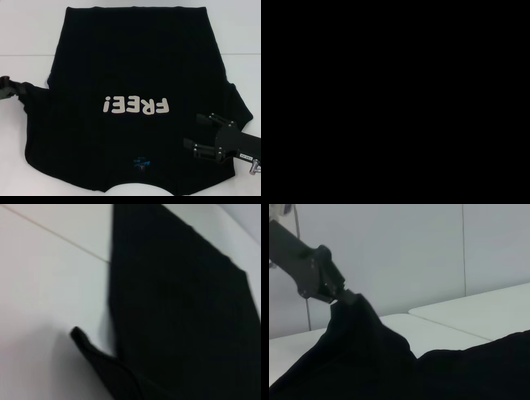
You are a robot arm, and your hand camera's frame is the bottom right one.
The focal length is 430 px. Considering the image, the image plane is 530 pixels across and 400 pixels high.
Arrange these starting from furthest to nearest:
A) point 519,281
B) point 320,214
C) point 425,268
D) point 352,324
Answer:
1. point 519,281
2. point 425,268
3. point 320,214
4. point 352,324

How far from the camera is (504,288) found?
106.9 cm

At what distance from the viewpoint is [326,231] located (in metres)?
0.824

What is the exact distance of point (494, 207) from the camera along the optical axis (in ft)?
3.306

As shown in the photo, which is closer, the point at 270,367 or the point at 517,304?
the point at 270,367

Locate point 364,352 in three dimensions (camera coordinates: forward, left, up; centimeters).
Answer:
(58.1, 4.7, -6.8)

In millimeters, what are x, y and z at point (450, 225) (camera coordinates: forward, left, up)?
(958, -114, 172)

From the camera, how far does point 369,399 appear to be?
1.611ft

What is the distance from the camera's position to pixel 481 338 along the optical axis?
69.9 centimetres

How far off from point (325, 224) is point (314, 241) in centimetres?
4.0

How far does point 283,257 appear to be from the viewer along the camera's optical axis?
56.5 cm

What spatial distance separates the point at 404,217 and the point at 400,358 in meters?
0.402

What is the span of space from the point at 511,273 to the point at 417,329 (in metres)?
0.410

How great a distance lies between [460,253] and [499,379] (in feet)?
1.661

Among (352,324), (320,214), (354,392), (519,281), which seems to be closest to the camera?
(354,392)

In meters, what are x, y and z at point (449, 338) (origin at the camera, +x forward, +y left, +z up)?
(0.716, -0.083, -0.060)

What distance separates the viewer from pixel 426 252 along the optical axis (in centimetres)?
94.4

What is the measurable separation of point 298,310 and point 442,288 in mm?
335

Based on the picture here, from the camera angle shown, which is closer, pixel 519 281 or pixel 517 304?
pixel 517 304

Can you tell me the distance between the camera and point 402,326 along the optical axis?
0.802 metres

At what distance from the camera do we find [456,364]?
582mm

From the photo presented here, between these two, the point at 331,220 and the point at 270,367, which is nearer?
the point at 270,367

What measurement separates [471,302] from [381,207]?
29.0 cm
